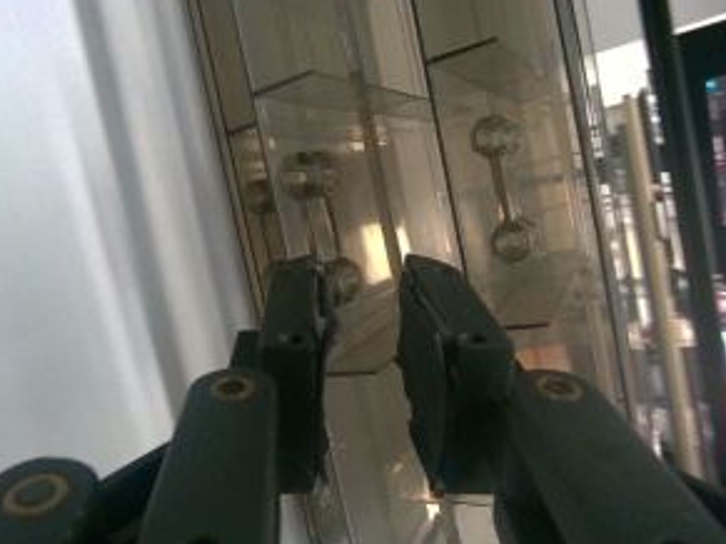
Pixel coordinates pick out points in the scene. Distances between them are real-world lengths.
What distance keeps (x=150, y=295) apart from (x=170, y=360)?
0.062 feet

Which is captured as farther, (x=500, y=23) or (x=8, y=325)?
(x=500, y=23)

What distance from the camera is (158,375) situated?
14.2cm

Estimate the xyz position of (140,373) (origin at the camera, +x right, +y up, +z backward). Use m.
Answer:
(-0.058, -0.026, -0.137)

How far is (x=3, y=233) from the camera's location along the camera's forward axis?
0.111 m

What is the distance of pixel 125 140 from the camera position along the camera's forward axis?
0.142m

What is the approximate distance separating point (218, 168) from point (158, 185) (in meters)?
0.026

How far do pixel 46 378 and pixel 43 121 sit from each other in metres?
0.060

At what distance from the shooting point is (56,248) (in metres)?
0.121

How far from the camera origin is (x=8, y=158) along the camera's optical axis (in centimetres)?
11.4

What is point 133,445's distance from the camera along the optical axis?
133mm

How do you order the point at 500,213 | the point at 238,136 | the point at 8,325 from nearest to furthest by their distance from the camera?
the point at 8,325 < the point at 500,213 < the point at 238,136

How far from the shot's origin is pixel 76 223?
0.415 feet

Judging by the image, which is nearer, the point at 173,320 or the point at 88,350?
the point at 88,350

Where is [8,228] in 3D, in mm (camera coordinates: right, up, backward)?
(-78, 10, -112)

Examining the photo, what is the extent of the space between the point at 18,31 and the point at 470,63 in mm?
109

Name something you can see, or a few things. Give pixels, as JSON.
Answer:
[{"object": "box", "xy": [387, 133]}]

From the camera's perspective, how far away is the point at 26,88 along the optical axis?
119 mm
